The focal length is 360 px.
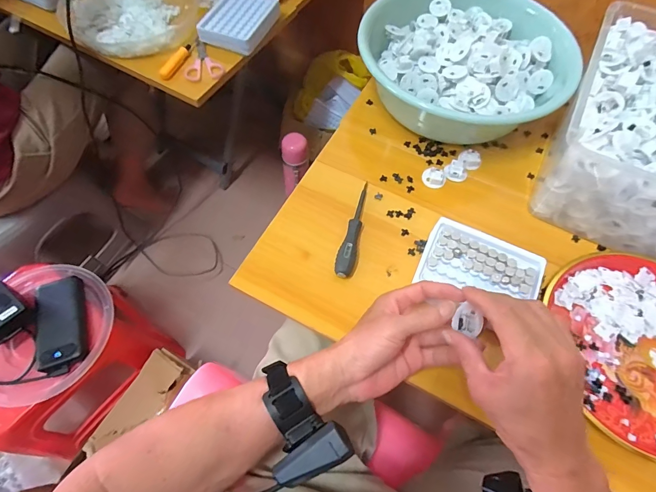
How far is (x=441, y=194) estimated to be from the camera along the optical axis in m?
0.497

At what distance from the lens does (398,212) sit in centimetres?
48.1

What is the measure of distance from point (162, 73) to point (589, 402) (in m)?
0.697

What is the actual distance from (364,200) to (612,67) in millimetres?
327

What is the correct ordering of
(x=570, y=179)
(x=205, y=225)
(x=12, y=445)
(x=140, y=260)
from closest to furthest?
(x=570, y=179) < (x=12, y=445) < (x=140, y=260) < (x=205, y=225)

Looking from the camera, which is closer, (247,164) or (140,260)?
(140,260)

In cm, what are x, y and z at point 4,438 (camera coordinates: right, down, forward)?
(-47.0, 28.0, 52.9)

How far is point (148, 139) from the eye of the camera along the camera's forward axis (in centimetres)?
82.4

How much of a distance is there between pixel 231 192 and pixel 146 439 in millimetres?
824

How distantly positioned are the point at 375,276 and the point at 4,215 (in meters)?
0.633

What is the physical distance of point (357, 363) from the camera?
33.2 centimetres

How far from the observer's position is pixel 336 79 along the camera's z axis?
933 millimetres

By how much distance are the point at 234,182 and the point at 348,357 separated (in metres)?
0.827

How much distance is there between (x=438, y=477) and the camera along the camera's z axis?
465 mm

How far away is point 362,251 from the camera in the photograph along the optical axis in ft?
1.513

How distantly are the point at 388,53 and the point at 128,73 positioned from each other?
0.436 metres

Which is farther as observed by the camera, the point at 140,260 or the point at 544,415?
the point at 140,260

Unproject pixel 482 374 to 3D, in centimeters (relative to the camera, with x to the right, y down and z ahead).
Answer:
(12.7, 10.6, 29.9)

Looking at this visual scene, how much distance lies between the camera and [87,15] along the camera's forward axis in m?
0.598

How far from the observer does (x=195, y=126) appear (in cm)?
109.2

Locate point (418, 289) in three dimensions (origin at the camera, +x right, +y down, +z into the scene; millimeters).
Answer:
(93, 44, 372)

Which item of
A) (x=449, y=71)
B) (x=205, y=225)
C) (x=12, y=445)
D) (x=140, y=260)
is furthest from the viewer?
(x=205, y=225)

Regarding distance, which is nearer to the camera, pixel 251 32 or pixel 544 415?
pixel 544 415
